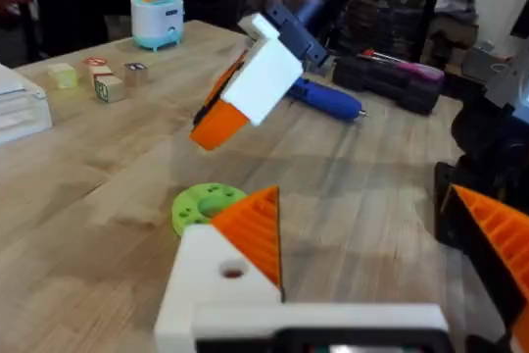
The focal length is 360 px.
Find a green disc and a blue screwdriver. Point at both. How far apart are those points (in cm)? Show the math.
Green disc: pixel (206, 199), depth: about 39.3 cm
Blue screwdriver: pixel (325, 98), depth: about 65.8 cm
Offset in the image plane: about 23.8 cm
Depth offset = 65.8 - 39.3 = 26.5 cm
Straight-line distance = sqrt(offset in the image plane^2 + depth offset^2) = sqrt(23.8^2 + 26.5^2) = 35.6 cm
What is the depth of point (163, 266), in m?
0.331
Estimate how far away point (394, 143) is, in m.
0.632
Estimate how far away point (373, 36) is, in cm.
179.1
